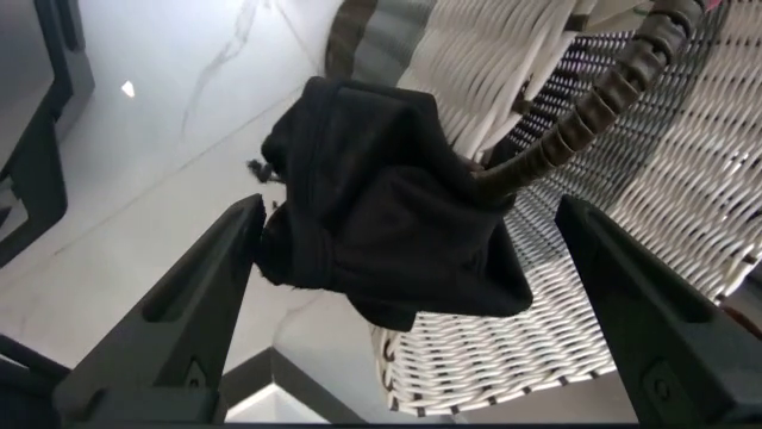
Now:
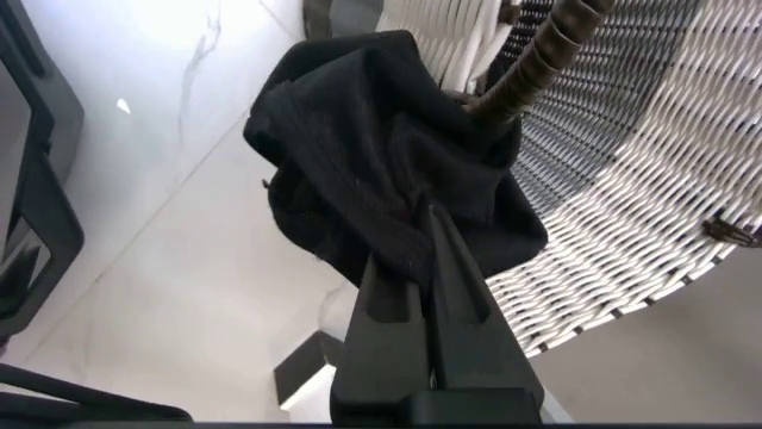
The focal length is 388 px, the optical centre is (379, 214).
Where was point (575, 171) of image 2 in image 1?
[547, 241]
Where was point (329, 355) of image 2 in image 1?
[276, 374]
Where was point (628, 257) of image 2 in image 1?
[581, 331]
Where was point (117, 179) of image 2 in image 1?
[107, 156]
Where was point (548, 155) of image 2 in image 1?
[525, 222]
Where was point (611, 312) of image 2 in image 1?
[558, 379]
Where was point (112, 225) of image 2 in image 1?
[89, 201]
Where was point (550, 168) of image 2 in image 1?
[525, 234]
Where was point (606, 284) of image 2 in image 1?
[558, 351]
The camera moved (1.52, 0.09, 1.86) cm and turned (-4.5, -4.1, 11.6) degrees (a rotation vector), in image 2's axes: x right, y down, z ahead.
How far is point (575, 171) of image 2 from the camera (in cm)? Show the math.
In image 1: (547, 241)
Lens distortion: small
Corrected for the turn = (547, 241) rotated by (4.5, 4.1, -11.6) degrees = (580, 173)
Parallax in x = 580 − 575 = 5 px, too small to triangulate
Estimated depth ≈ 45.3 cm
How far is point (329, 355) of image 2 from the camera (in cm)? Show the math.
In image 1: (276, 374)
Lens distortion: small
Corrected for the turn = (276, 374) rotated by (4.5, 4.1, -11.6) degrees = (337, 352)
Parallax in x = 337 − 329 = 8 px, too small to triangulate
Estimated depth ≈ 81.9 cm
